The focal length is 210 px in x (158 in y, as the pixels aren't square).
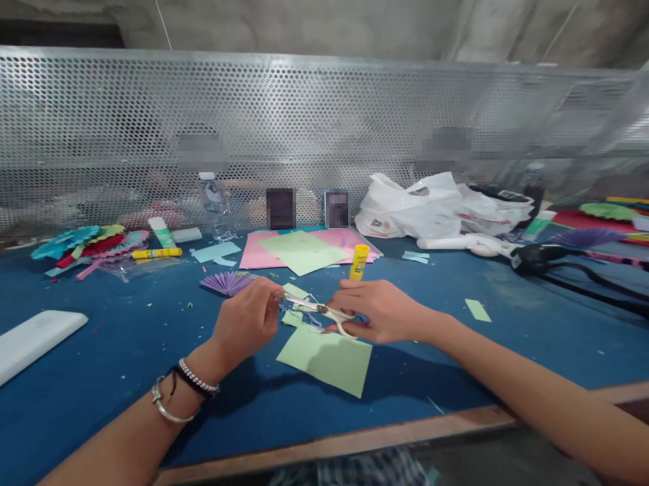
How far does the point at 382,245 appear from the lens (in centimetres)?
59.0

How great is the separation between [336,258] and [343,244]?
8.6 centimetres

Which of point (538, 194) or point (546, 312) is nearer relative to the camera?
point (546, 312)

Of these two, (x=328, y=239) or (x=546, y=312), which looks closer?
(x=546, y=312)

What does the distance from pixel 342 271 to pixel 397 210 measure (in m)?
0.244

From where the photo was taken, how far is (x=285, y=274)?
43.5cm

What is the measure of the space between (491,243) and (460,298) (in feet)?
0.969

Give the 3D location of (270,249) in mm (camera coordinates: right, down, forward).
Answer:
(-139, 23, 526)

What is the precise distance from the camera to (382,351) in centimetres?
29.1

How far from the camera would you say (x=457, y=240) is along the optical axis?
0.580 metres

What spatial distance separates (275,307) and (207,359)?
3.70 inches

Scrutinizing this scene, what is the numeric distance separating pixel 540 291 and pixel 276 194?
0.620 metres

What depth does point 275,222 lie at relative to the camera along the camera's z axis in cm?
63.2

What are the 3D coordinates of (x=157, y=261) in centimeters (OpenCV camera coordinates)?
(-38.5, 5.8, 44.1)

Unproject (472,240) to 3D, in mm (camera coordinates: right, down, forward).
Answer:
(365, -7, 582)

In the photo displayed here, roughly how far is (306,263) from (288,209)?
0.256m

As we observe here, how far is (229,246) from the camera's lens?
21.22 inches

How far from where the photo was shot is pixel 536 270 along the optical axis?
0.479 metres

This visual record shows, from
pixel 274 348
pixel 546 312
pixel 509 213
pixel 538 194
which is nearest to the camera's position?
pixel 274 348

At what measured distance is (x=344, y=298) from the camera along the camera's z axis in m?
0.247

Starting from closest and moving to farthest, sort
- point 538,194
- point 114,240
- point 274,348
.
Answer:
point 274,348 < point 114,240 < point 538,194

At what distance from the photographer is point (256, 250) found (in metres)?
0.522

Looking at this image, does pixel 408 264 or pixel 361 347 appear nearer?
pixel 361 347
